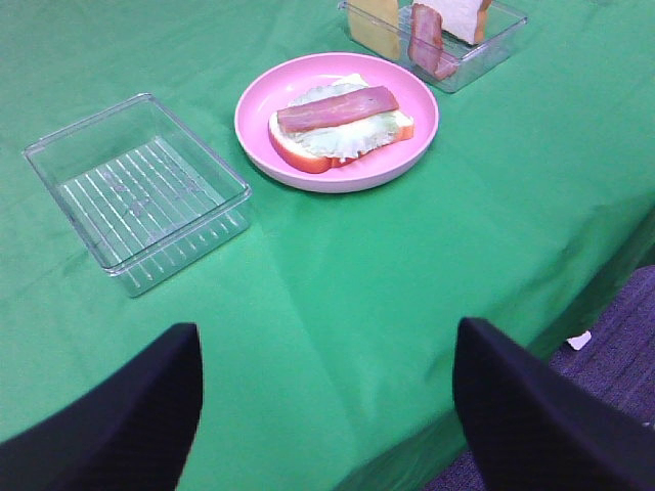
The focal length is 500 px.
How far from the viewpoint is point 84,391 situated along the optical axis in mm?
370

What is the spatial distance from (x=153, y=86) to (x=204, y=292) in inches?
12.29

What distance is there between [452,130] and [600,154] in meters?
0.147

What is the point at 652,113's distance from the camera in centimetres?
55.4

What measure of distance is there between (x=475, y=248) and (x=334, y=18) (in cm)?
41.8

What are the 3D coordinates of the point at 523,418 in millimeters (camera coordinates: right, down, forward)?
(33, 33, 86)

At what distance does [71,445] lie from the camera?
70 millimetres

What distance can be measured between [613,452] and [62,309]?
17.01 inches

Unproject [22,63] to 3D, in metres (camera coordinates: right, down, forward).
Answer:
(-0.389, -0.204, 0.653)

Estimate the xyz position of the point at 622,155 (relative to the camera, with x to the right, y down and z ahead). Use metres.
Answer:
(0.299, -0.068, 0.513)

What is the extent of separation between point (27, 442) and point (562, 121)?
1.905 feet

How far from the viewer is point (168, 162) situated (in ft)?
1.721

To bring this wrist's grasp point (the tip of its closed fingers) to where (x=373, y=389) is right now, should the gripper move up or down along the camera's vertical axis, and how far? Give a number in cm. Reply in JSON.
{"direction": "down", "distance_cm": 8.8}

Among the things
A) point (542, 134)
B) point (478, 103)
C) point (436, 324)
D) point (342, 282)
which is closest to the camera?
point (436, 324)

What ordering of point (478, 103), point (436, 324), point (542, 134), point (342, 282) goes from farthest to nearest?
point (478, 103), point (542, 134), point (342, 282), point (436, 324)

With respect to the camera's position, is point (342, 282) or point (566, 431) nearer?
point (566, 431)

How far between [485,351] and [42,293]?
16.66 inches

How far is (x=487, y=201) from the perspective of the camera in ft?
1.568

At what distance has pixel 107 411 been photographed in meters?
0.080

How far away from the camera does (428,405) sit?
0.363m

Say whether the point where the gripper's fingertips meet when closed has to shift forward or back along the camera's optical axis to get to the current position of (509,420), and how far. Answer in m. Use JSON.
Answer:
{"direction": "back", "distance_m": 0.029}

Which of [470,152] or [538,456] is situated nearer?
[538,456]

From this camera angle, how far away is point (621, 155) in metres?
0.513

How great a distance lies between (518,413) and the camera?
0.088m

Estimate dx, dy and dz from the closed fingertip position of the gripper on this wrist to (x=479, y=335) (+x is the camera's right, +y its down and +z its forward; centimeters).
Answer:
(3.2, -0.8, -1.4)

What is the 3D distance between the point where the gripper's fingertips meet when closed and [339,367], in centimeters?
26.6

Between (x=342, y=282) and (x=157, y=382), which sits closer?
(x=157, y=382)
